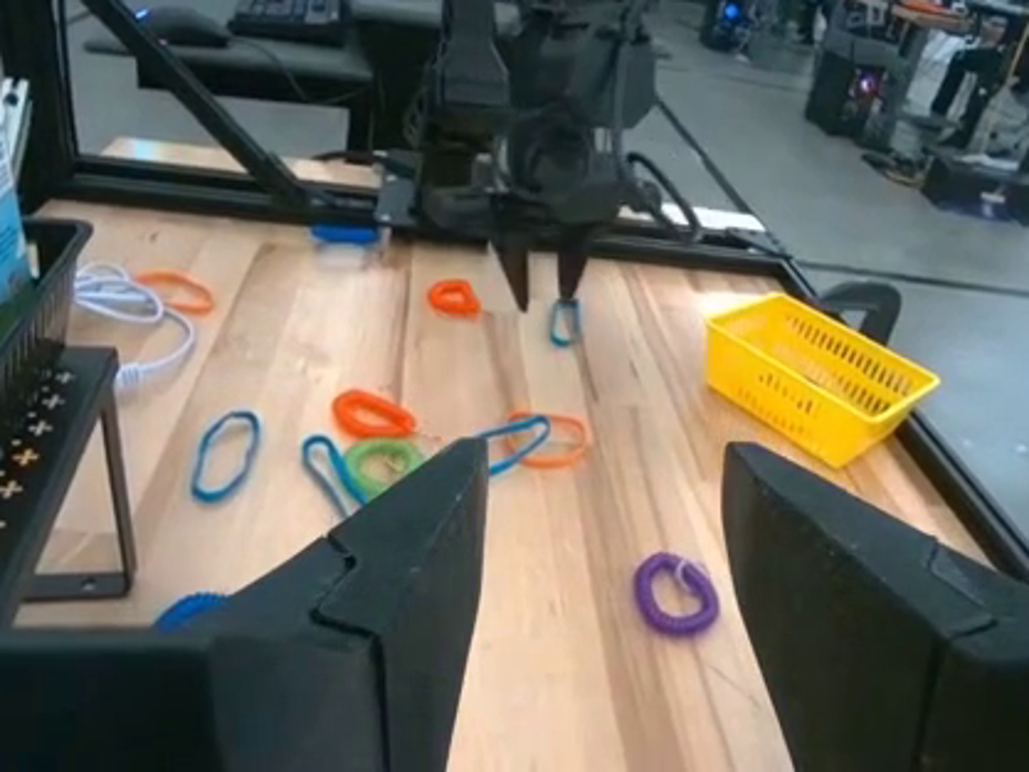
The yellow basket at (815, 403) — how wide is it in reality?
15.0 cm.
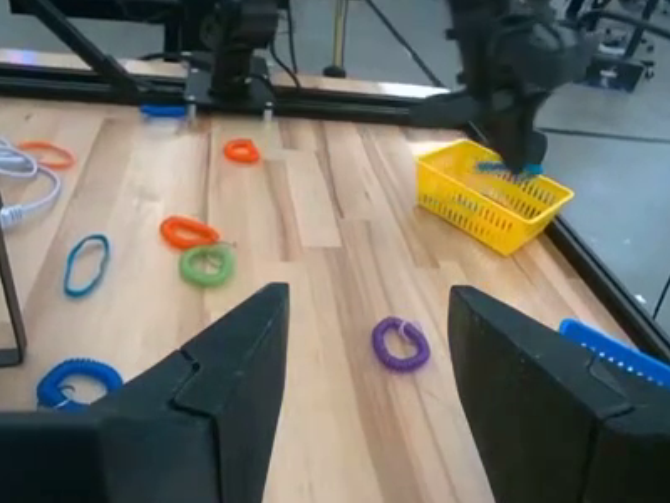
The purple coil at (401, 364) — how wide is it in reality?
4.9 cm.
